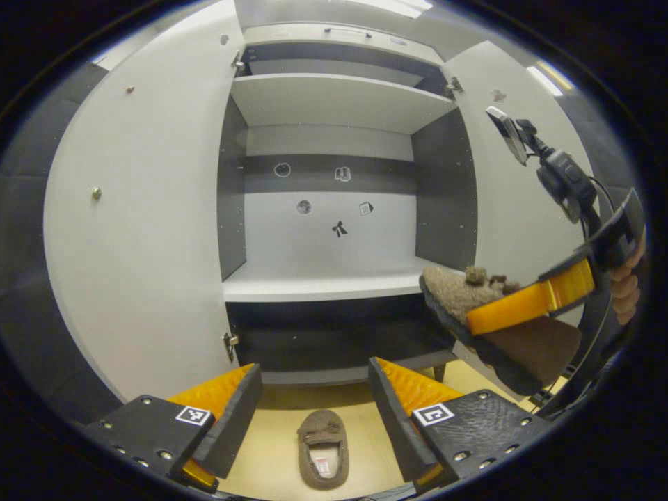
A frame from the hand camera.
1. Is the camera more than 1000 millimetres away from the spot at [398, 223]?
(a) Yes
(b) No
(b)
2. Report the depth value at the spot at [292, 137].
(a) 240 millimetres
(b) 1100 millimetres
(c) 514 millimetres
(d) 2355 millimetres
(c)
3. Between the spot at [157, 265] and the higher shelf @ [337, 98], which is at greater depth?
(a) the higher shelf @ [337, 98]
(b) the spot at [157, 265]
(a)
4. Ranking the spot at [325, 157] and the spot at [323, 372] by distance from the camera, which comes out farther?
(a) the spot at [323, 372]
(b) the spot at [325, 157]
(b)
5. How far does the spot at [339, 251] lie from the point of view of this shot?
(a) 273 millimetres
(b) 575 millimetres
(b)
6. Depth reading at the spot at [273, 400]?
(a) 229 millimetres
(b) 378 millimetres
(b)
